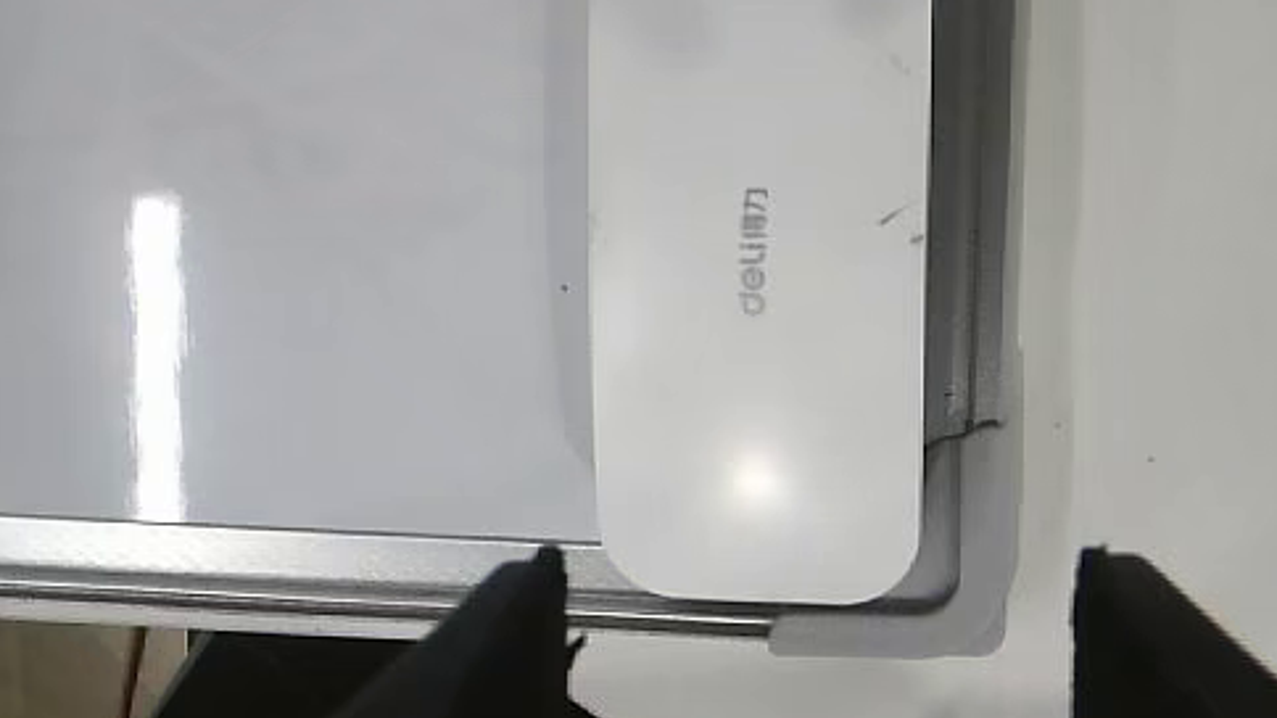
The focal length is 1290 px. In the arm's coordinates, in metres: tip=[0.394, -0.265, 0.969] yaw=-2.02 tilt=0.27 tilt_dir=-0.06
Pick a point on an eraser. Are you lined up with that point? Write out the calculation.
Eraser: pixel (758, 236)
Going straight down, the gripper lands at: (865, 400)
Gap right in the image ≈ -0.020 m
Gap up in the image ≈ 0.029 m
Image right, in the arm's axes = (cos(yaw), sin(yaw)) = (cos(-2.02), sin(-2.02)) = (-0.434, -0.901)
Image up, in the arm's axes = (-sin(yaw), cos(yaw)) = (0.901, -0.434)
Move = gap right × image right + gap up × image up = -0.020 × (-0.434, -0.901) + 0.029 × (0.901, -0.434) = (0.035, 0.005) m
Target = tip + move = (0.394, -0.265) + (0.035, 0.005) = (0.429, -0.260) m
Length of the move = √(0.035² + 0.005²) = 0.035 m
Lined up (within 0.02 m)? 0.035 ≥ 0.02, so no
